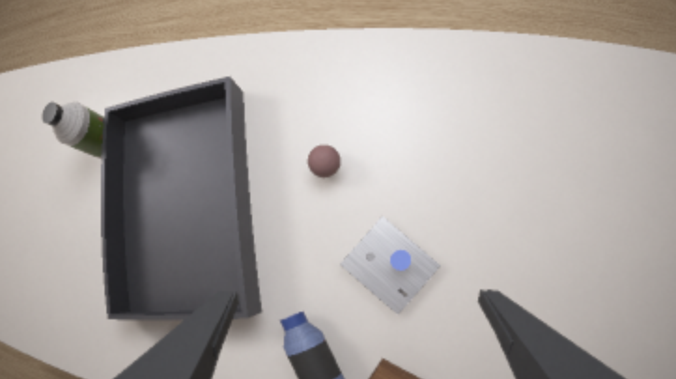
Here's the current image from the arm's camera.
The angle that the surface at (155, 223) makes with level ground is 0 degrees.
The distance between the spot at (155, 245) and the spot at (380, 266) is 295 mm.
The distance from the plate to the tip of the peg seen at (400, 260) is 15 mm.
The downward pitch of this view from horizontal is 78 degrees.
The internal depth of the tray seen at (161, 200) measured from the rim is 45 mm.
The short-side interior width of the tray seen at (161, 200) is 188 mm.
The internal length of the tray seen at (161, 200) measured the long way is 278 mm.
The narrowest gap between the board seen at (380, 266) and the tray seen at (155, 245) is 103 mm.
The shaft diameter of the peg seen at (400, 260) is 23 mm.
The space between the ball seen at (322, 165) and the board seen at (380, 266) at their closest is 74 mm.
